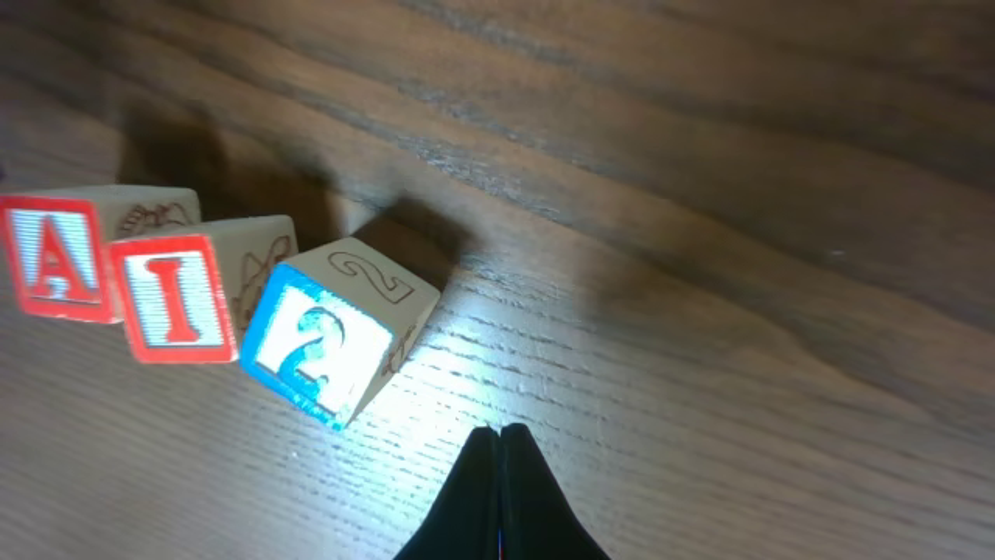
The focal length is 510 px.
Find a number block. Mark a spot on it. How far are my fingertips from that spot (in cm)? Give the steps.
Where the fingertips would meet: pixel (491, 463), depth ≈ 9.5 cm
Number block: pixel (344, 311), depth ≈ 10.4 cm
Ahead = object depth − fingertip depth = 10.4 − 9.5 = 0.9 cm
Right of the fingertips ≈ -3.0 cm
Down from the fingertips ≈ -2.8 cm
Distance = √(ahead² + right² + down²) = √(0.9² + (-3.0)² + (-2.8)²) = 4.2 cm
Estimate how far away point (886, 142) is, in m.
0.101
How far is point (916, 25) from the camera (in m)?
0.095
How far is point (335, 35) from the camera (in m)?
0.121
